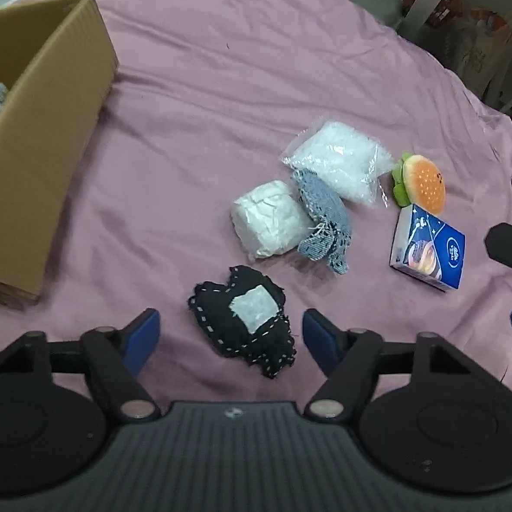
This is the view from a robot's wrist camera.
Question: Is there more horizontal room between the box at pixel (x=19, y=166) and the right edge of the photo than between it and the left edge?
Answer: yes

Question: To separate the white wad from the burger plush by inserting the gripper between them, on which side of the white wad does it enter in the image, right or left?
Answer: right

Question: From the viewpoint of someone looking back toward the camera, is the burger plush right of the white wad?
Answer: no

